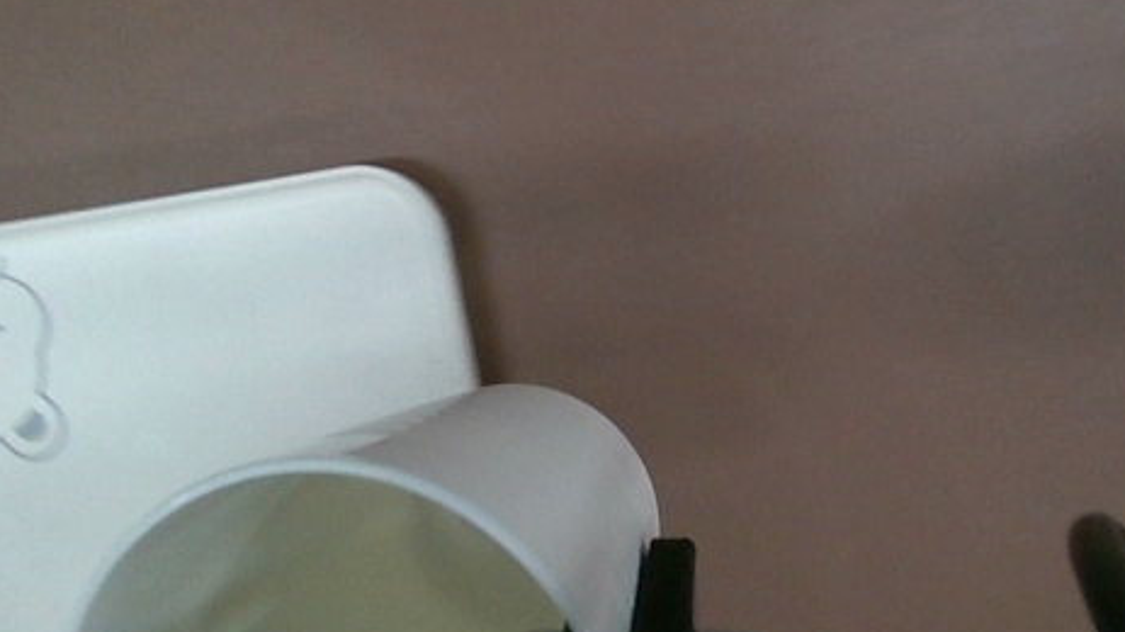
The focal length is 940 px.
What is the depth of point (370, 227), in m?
0.38
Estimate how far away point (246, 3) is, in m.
0.37
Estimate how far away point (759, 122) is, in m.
0.36
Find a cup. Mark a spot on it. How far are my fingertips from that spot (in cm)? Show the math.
Where the fingertips would meet: pixel (638, 586), depth ≈ 16.4 cm
Cup: pixel (433, 574), depth ≈ 20.5 cm
Forward = object depth − fingertip depth = 20.5 − 16.4 = 4.1 cm
Right of the fingertips ≈ -4.8 cm
Down from the fingertips ≈ 1.2 cm
Total distance = √(forward² + right² + down²) = √(4.1² + (-4.8)² + 1.2²) = 6.4 cm
